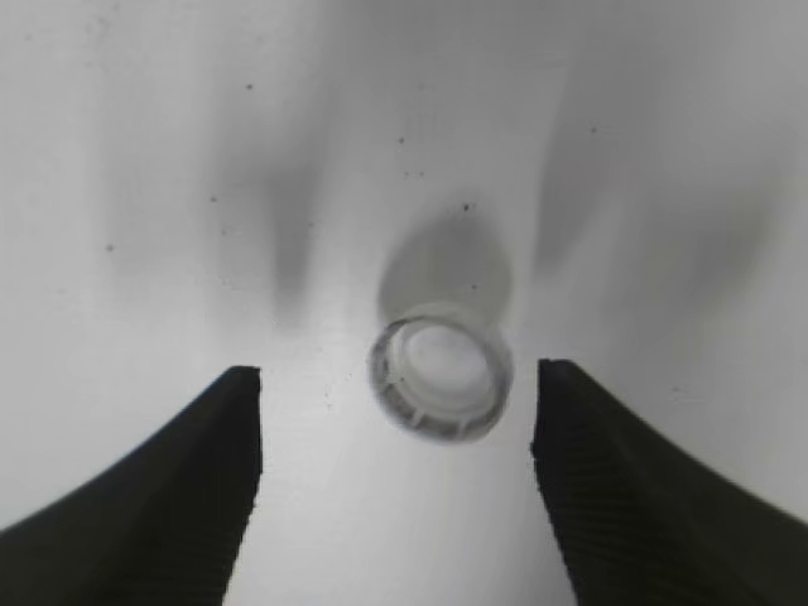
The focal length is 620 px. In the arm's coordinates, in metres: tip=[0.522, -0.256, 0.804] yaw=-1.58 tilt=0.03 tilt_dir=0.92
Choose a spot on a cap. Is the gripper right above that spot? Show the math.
Cap: pixel (441, 374)
Spot straight below the gripper: (401, 352)
Gap right in the image ~ 0.009 m
Gap up in the image ~ -0.005 m
Image right, in the arm's axes = (cos(yaw), sin(yaw)) = (cos(-1.58), sin(-1.58)) = (-0.009, -1.000)
Image up, in the arm's axes = (-sin(yaw), cos(yaw)) = (1.000, -0.009)
Move = gap right * image right + gap up * image up = 0.009 * (-0.009, -1.000) + (-0.005) * (1.000, -0.009) = (-0.005, -0.009) m
Goal = tip + move = (0.522, -0.256) + (-0.005, -0.009) = (0.517, -0.265) m
Length of the move = sqrt((-0.005)**2 + (-0.009)**2) = 0.010 m
Lined up (within 0.02 m)? 0.010 < 0.02, so yes
